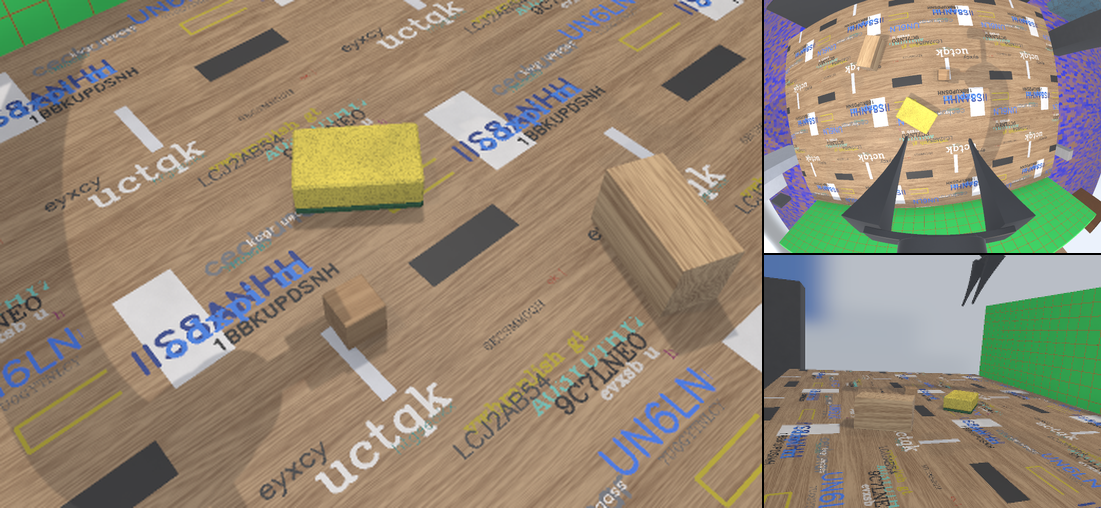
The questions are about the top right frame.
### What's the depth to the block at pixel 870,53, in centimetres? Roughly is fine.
About 34 cm.

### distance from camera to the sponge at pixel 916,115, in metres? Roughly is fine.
The depth is 0.40 m.

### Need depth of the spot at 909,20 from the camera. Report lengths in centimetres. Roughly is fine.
The camera is 38 cm from the spot at 909,20.

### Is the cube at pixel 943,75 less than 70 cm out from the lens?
yep

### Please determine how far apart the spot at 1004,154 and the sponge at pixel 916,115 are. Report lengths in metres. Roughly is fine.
About 0.35 m.

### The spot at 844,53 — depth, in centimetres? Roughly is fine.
That's 39 cm.

